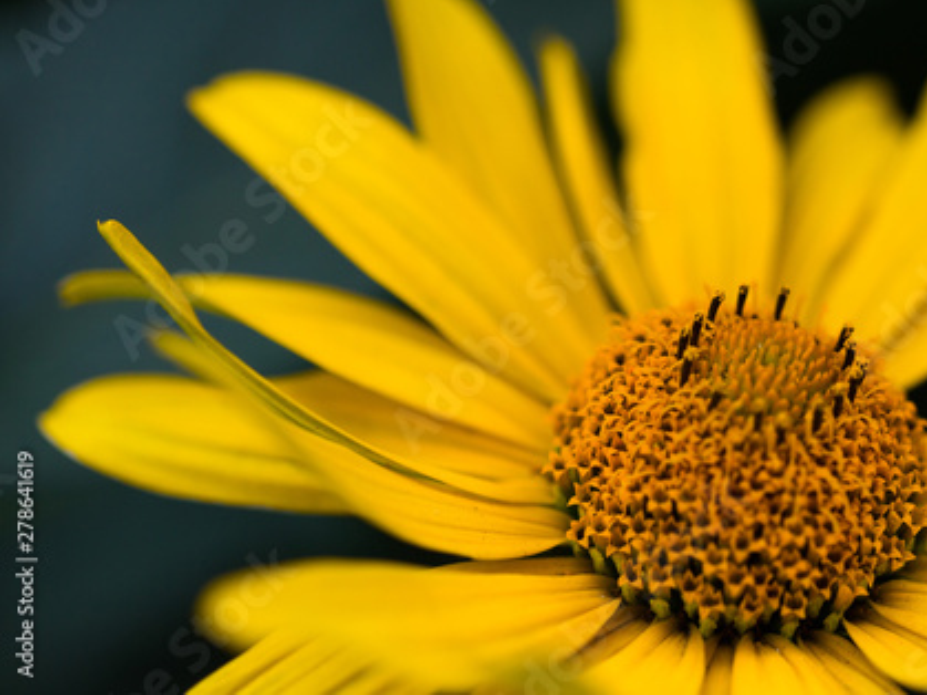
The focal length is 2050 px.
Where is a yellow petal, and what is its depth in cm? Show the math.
Position in the image: (355, 346)
Opposite edges: (71, 275), (545, 412)
Apparent size = √((545 − 71)² + (412 − 275)²) = 493 px
Real size ≈ 2.3 cm
Distance = focal length × real size / apparent size = 2050 × 2.3 / 493 = 9.6 cm
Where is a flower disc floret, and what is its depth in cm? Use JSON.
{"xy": [740, 470], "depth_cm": 8.7}
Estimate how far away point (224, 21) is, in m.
0.106
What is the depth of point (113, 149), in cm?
10.2
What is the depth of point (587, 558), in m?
0.090
